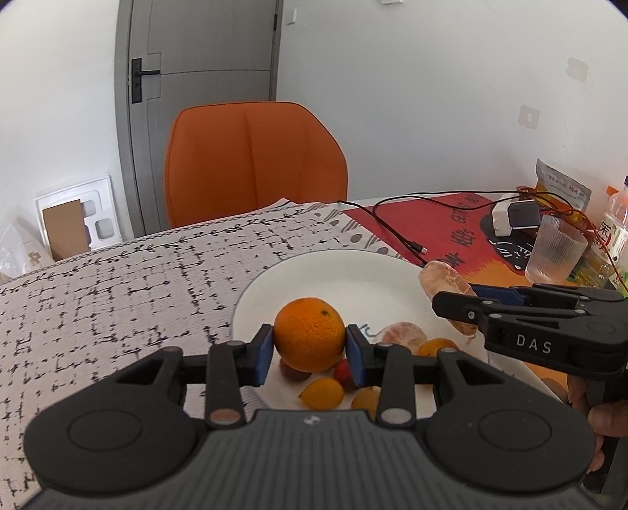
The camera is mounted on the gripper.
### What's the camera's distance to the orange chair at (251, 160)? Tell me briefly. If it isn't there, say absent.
Looks like 68.7 centimeters.

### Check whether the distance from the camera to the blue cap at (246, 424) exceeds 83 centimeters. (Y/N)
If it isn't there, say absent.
absent

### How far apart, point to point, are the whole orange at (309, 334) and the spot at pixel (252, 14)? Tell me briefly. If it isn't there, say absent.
I'd say 172.3 centimeters.

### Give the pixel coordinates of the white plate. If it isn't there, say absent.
(314, 271)

